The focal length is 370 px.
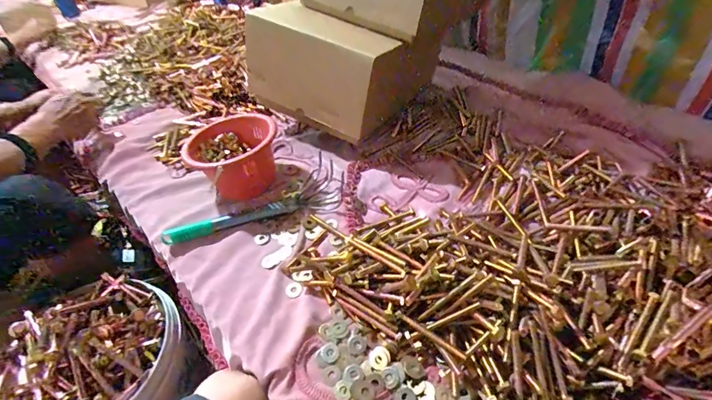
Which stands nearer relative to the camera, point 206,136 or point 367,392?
point 367,392

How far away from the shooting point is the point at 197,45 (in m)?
1.111

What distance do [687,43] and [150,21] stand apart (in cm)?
160.3

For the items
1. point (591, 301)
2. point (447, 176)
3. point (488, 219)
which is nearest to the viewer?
point (591, 301)

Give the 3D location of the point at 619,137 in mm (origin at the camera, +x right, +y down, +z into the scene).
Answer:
(582, -138, 809)

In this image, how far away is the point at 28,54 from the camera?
4.465 feet

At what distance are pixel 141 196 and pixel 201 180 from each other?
14.0cm

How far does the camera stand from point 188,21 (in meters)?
1.174

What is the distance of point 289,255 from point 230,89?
1.698 feet

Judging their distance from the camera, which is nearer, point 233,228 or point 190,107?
point 233,228

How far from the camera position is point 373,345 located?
19.81 inches

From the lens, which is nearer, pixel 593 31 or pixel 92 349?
pixel 92 349

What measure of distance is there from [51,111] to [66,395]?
1.910 feet

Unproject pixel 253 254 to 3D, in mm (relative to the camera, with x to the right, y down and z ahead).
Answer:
(-177, 93, 632)

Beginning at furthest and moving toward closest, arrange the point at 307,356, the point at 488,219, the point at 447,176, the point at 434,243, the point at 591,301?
the point at 447,176 → the point at 488,219 → the point at 434,243 → the point at 307,356 → the point at 591,301

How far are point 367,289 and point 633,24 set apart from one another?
847 mm

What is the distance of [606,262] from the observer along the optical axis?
500 millimetres

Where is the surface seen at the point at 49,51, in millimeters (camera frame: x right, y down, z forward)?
(-1115, -540, 1333)

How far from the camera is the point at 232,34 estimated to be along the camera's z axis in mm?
1142

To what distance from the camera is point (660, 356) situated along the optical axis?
404mm

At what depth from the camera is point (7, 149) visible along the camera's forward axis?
0.676 metres

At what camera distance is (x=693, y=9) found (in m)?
0.740

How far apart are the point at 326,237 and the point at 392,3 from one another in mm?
735
